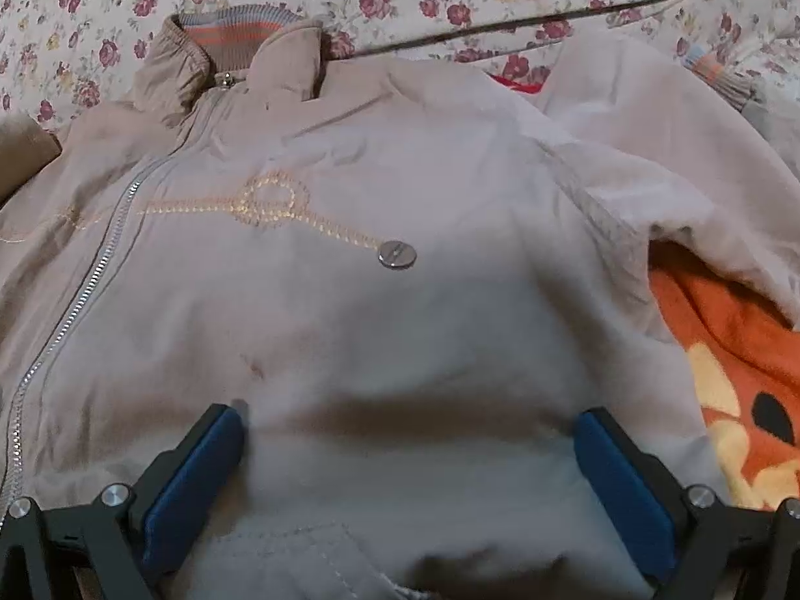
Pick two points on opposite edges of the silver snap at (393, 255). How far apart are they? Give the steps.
Real size ≈ 1.5 cm
Opposite edges: (376, 255), (417, 255)
Size in pixels = 417 - 376 = 41 px
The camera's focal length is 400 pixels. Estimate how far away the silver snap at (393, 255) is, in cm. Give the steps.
Distance = focal length * real size / size in pixels = 400 * 1.5 / 41 = 14.6 cm
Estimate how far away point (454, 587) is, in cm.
6.3
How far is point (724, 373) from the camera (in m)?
0.11
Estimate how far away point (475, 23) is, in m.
0.26
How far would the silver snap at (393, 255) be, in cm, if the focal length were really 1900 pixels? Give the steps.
Distance = focal length * real size / size in pixels = 1900 * 1.5 / 41 = 69.5 cm
